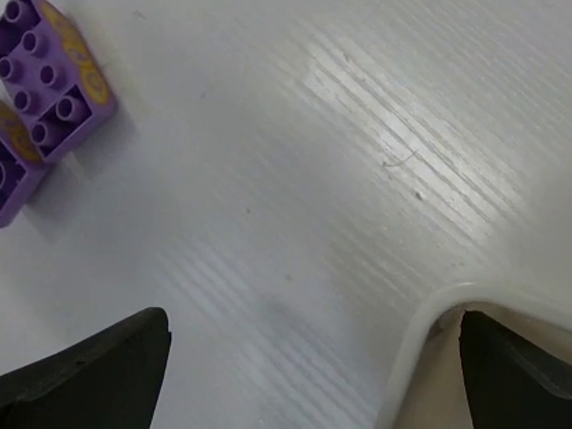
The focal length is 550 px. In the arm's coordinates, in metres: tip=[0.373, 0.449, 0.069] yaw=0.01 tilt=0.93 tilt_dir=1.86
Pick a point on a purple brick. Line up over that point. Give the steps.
Purple brick: at (51, 76)
Where the gripper would land: (362, 308)
Offset right in the image ≈ -0.120 m
Offset up in the image ≈ 0.087 m
Image right, in the arm's axes = (cos(yaw), sin(yaw)) = (cos(0.01), sin(0.01)) = (1.000, 0.010)
Image up, in the arm's axes = (-sin(yaw), cos(yaw)) = (-0.010, 1.000)
Move = offset right × image right + offset up × image up = -0.120 × (1.000, 0.010) + 0.087 × (-0.010, 1.000) = (-0.121, 0.086) m
New position = tip + move = (0.373, 0.449) + (-0.121, 0.086) = (0.252, 0.535) m
Distance to move = √((-0.121)² + 0.086²) = 0.148 m
Lined up to begin with (within 0.02 m)? 0.148 ≥ 0.02, so no
